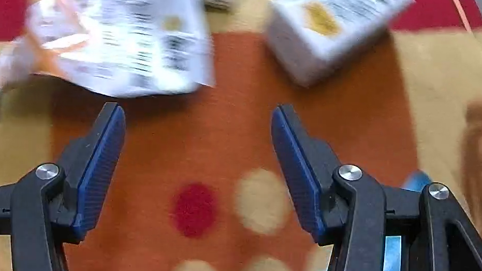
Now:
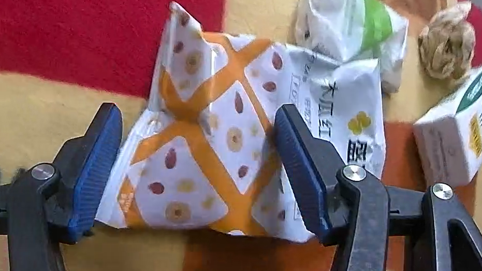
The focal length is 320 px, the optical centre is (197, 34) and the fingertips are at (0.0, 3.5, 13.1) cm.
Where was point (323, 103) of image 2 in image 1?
[140, 16]
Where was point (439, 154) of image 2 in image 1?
[284, 45]
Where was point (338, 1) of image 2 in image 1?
out of view
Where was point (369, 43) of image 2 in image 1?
out of view
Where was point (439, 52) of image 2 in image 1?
out of view
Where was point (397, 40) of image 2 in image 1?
out of view
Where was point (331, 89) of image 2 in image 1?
[145, 5]
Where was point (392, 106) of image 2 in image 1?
[234, 18]
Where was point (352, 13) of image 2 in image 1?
out of view
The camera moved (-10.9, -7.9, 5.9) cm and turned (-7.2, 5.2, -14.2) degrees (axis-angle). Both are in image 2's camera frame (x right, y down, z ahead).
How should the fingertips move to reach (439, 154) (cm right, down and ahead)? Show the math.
Match in image 1: (284, 45)
Lens distortion: too large to triangulate
Depth ~ 14.1 cm
Right of the camera ~ 14.6 cm
Down from the camera ~ 7.2 cm
From the fingertips = (right, down, depth) - fingertips = (14.6, 7.2, 14.1) - (0.0, 3.5, 13.1) = (14.6, 3.7, 1.0) cm
Is that point where the fingertips would close? no
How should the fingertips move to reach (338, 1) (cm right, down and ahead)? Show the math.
Match in image 1: out of view, so can't triangulate
Depth ~ 16.1 cm
Right of the camera ~ 7.7 cm
Down from the camera ~ -1.8 cm
From the fingertips = (right, down, depth) - fingertips = (7.7, -1.8, 16.1) - (0.0, 3.5, 13.1) = (7.7, -5.3, 3.0) cm
Is that point where the fingertips would close? no
